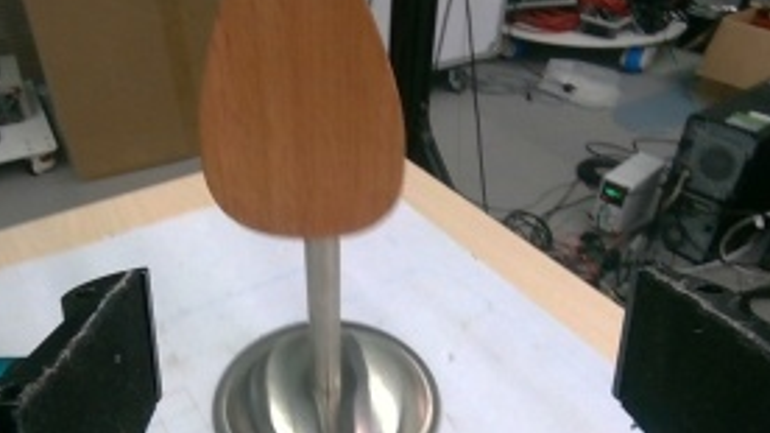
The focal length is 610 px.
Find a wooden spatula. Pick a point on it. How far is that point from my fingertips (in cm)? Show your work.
Where the fingertips would meet: at (371, 313), depth: about 11.2 cm
Wooden spatula: at (299, 104), depth: about 21.1 cm
Forward = object depth - fingertip depth = 21.1 - 11.2 = 9.9 cm
Right of the fingertips: about -1.7 cm
Down from the fingertips: about -6.7 cm
Total distance = sqrt(forward^2 + right^2 + down^2) = sqrt(9.9^2 + (-1.7)^2 + (-6.7)^2) = 12.1 cm
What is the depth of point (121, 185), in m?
1.858
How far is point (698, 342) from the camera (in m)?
0.075
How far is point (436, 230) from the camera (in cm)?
55.2
